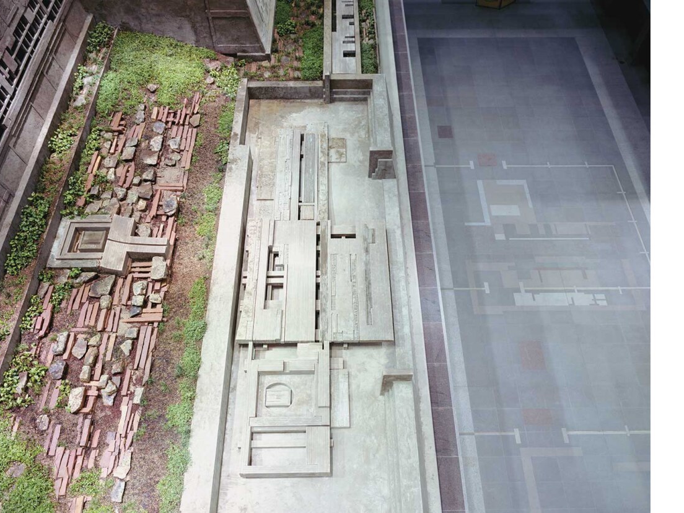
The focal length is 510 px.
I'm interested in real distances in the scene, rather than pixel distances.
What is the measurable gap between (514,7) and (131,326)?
12575 mm

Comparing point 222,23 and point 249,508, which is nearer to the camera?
point 249,508

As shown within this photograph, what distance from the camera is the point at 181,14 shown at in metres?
11.1

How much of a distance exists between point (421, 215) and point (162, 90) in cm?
618

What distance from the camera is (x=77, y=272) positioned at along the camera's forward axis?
27.9ft

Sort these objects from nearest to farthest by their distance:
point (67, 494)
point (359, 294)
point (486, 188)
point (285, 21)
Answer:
point (67, 494)
point (359, 294)
point (486, 188)
point (285, 21)

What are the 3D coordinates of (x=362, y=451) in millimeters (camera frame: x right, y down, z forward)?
(298, 2841, 7477)

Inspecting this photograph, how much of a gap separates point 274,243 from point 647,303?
6.65 metres

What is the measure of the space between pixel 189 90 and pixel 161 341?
578 cm

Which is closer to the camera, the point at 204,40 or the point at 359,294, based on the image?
the point at 359,294

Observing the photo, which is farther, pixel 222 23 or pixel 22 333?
pixel 222 23

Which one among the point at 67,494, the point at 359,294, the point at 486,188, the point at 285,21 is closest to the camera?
the point at 67,494

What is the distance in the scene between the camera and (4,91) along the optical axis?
28.8 feet

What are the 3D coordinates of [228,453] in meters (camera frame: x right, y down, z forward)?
(-1.67, 2.91, 7.44)

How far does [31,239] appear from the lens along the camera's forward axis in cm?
857

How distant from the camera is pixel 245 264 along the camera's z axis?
903 centimetres

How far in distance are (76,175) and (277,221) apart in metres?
4.05

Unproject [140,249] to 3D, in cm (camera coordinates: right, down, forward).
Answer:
(-348, -11, 863)

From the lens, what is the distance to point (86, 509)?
6753 millimetres

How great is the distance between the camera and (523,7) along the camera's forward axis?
45.6ft

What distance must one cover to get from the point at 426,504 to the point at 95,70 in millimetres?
10581

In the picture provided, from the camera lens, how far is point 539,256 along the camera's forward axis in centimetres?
973

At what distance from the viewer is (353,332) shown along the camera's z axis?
8.24 meters
